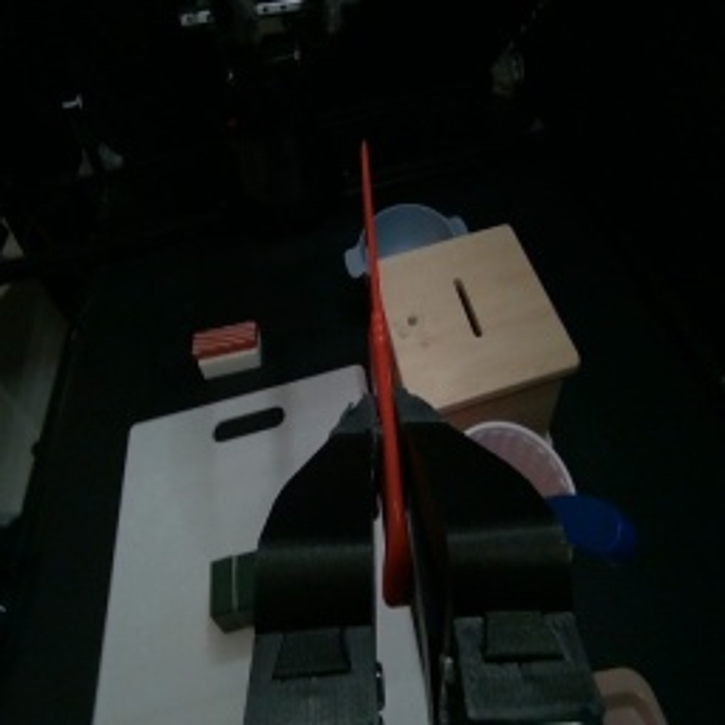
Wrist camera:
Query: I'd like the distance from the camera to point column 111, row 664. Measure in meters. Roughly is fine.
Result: 0.38 m.
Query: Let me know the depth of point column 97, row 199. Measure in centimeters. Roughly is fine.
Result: 72 cm.
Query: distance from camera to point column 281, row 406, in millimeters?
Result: 499 mm.
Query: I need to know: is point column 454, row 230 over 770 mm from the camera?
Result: No.
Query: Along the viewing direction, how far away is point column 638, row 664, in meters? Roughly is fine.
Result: 0.35 m.
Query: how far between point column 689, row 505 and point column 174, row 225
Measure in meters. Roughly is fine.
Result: 0.69 m.
